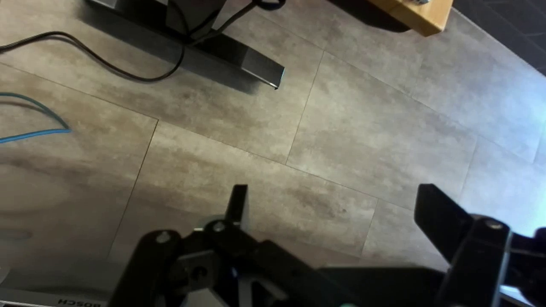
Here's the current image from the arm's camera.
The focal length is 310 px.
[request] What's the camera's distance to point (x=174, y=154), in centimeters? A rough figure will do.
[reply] approx. 101cm
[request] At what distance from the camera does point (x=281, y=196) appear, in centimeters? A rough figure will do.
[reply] approx. 115cm
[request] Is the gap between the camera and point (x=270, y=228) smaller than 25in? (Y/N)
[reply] N
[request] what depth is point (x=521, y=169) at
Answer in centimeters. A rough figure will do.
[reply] approx. 161cm
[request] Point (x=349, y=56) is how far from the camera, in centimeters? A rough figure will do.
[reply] approx. 121cm
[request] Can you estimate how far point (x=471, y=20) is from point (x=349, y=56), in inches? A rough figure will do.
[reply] approx. 27in
